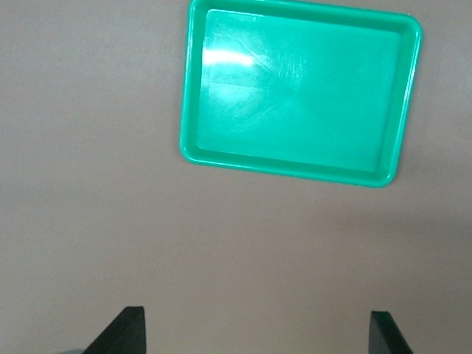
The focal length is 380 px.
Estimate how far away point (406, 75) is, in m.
0.555
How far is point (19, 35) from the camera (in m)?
0.581
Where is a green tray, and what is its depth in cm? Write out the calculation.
Position in the image: (296, 89)
Opposite edges: (185, 74), (408, 103)
Span in the image = sqrt((408 - 185)^2 + (103 - 74)^2) = 225 px
Actual span: about 33.3 cm
Depth = focal length * actual span / span in the image = 380 * 33.3 / 225 = 56.2 cm
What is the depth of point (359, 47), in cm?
56.8
